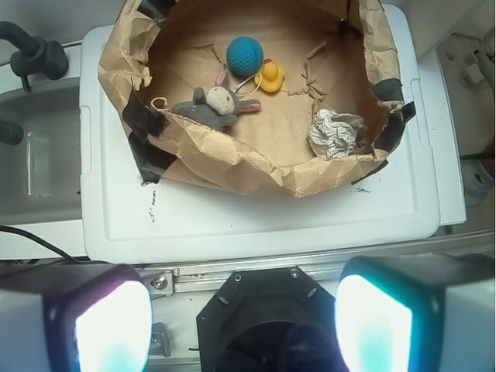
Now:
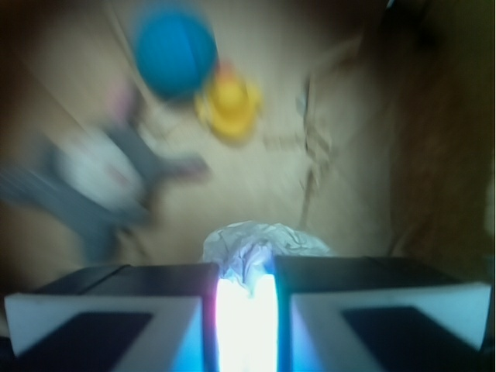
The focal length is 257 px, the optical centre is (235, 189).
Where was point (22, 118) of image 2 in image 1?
[172, 92]
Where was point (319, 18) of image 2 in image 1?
[308, 34]
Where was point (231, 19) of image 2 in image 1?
[266, 41]
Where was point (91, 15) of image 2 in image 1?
[202, 45]
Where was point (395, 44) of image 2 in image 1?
[347, 40]
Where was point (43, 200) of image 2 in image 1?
[196, 114]
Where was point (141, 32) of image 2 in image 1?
[233, 47]
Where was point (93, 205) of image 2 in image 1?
[218, 114]
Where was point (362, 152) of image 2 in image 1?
[338, 94]
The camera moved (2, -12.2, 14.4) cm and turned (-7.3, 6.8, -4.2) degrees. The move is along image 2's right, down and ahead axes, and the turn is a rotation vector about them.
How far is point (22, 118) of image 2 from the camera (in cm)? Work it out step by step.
Match in image 1: (172, 92)
Lens distortion: too large to triangulate
Depth by eye ≈ 13.6 cm
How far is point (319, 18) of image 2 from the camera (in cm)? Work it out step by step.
Match in image 1: (308, 34)
Lens distortion: too large to triangulate
Depth by eye ≈ 14.6 cm
